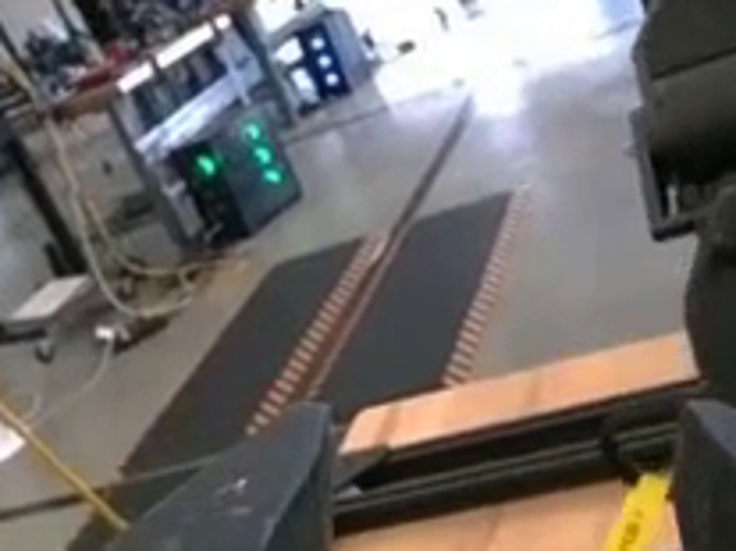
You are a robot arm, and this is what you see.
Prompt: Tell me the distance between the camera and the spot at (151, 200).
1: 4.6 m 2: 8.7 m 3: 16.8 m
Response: 1

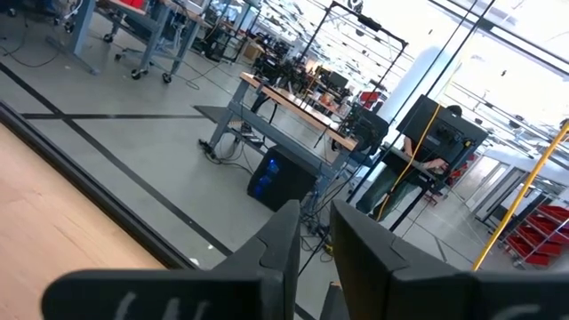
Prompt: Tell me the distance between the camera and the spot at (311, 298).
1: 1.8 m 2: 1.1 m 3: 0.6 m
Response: 1

